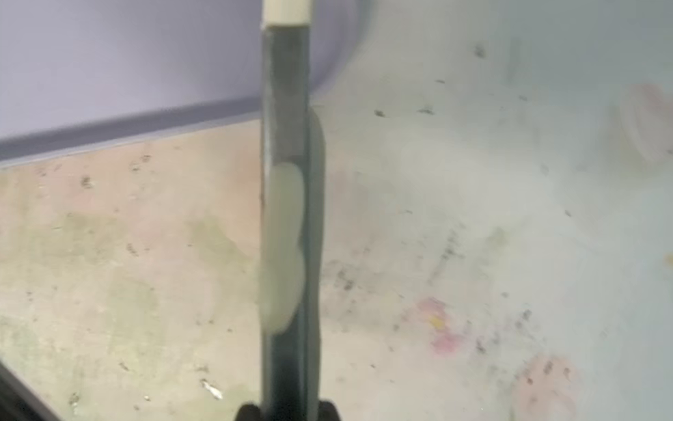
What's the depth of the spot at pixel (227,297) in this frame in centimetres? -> 20.0 cm.
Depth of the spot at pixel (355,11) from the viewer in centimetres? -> 18.4 cm.
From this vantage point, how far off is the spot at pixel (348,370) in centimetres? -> 21.8 cm.
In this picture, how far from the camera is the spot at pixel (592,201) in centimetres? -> 22.5 cm.
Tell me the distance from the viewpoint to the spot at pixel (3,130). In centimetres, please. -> 16.4 cm.
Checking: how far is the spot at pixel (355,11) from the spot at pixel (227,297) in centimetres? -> 12.5 cm.
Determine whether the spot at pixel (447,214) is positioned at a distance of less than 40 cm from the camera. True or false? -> True.
